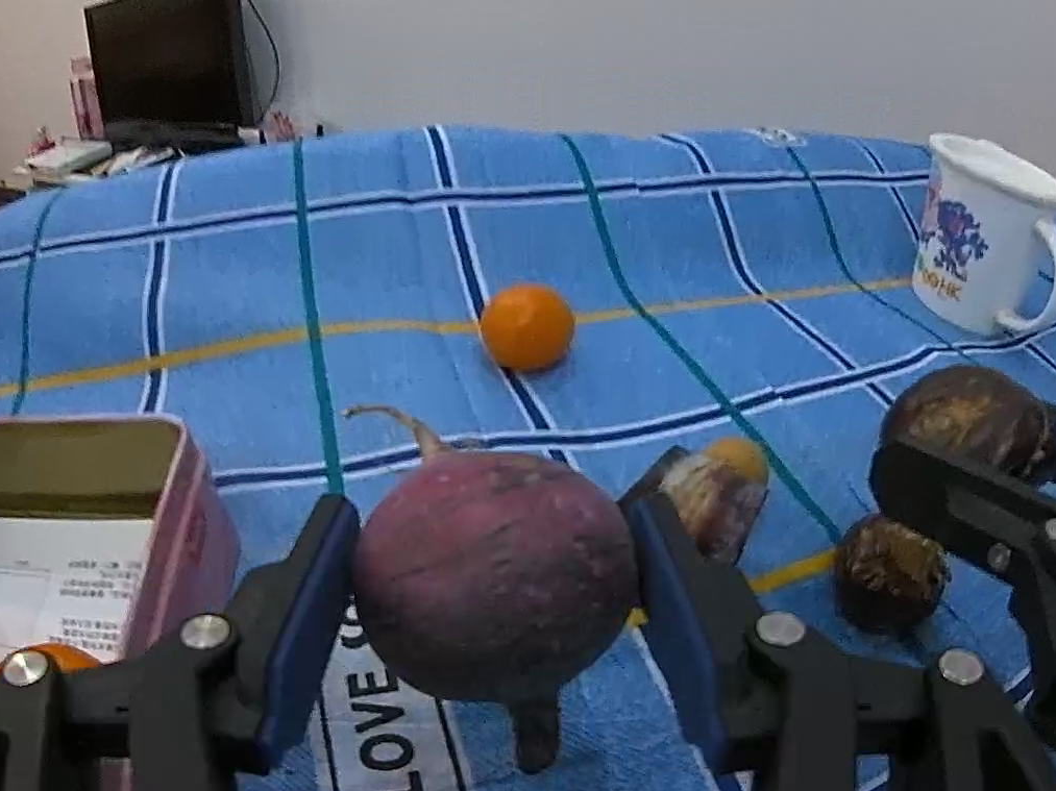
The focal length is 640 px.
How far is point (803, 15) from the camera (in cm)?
99.0
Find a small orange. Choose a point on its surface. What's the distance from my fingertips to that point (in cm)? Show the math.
Where the fingertips would meet: pixel (492, 512), depth ~ 13.1 cm
Small orange: pixel (525, 326), depth ~ 25.8 cm
Forward = object depth - fingertip depth = 25.8 - 13.1 = 12.7 cm
Right of the fingertips ~ 1.3 cm
Down from the fingertips ~ -4.3 cm
Total distance = sqrt(forward**2 + right**2 + down**2) = sqrt(12.7**2 + 1.3**2 + (-4.3)**2) = 13.5 cm
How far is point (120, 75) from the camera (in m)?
1.67
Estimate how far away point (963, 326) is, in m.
0.30
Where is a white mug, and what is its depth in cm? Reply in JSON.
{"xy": [989, 204], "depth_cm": 25.9}
